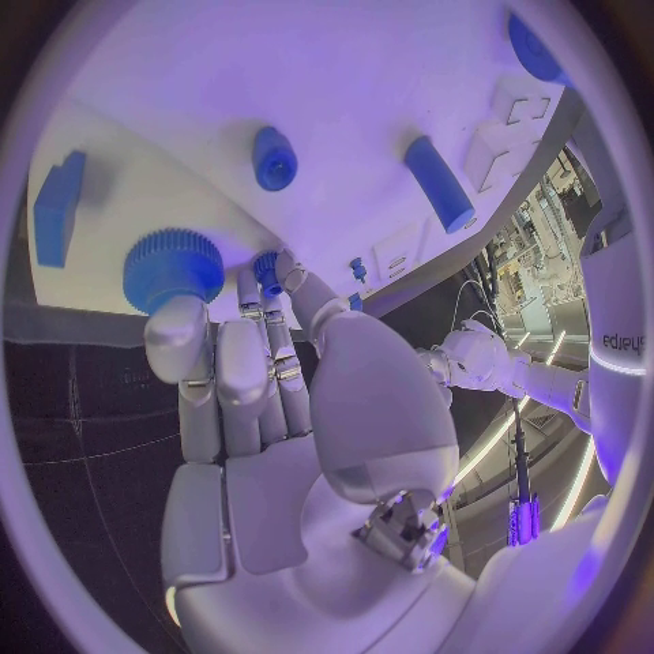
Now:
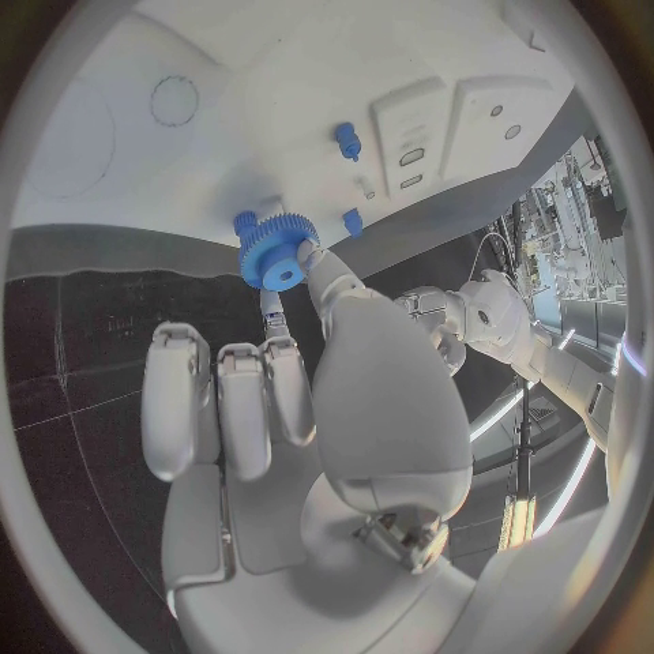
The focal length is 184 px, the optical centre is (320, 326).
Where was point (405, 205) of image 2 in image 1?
[392, 281]
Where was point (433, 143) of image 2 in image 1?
[411, 251]
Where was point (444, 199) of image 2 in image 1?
[423, 269]
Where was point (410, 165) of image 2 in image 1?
[396, 266]
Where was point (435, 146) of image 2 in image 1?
[412, 251]
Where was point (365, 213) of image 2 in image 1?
[363, 294]
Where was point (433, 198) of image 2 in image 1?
[414, 271]
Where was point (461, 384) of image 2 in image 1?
[457, 411]
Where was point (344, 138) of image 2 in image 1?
[356, 269]
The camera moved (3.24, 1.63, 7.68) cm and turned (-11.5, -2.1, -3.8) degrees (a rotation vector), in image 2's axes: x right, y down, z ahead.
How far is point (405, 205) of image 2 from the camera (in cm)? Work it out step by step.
Same point in image 1: (392, 281)
Lens distortion: too large to triangulate
Depth ~ 21.7 cm
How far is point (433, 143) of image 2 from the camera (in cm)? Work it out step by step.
Same point in image 1: (411, 251)
Lens distortion: too large to triangulate
Depth ~ 10.9 cm
